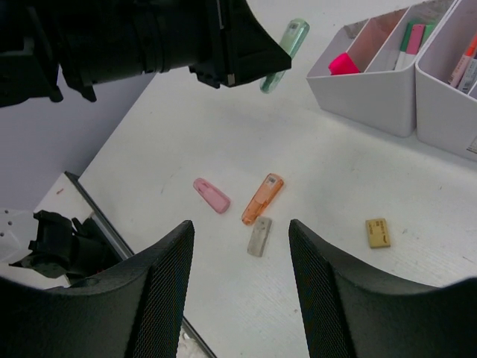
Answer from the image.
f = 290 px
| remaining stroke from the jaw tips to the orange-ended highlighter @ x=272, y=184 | 19.1 centimetres |
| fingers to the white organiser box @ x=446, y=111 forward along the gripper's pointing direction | 15.7 centimetres |
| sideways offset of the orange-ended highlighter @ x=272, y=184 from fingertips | right by 4.2 centimetres |
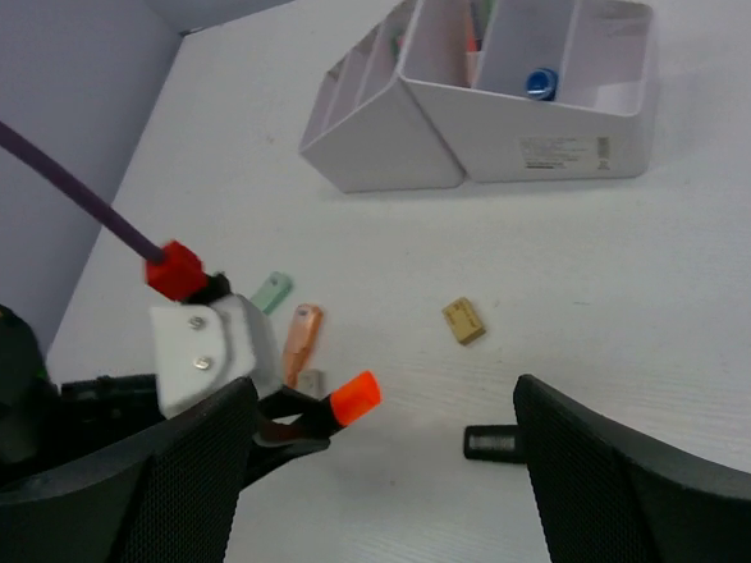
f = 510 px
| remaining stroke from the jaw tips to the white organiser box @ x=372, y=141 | 29.2 centimetres |
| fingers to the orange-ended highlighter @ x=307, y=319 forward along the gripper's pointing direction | 21.5 centimetres |
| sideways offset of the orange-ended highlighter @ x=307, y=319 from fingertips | left by 7.6 centimetres |
